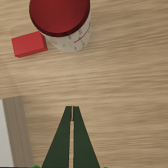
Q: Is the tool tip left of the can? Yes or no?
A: No.
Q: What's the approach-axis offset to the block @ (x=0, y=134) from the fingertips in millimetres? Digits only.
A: 47
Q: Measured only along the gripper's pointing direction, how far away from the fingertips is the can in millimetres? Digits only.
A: 48
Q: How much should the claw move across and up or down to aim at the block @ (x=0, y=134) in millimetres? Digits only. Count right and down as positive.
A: -102, 67
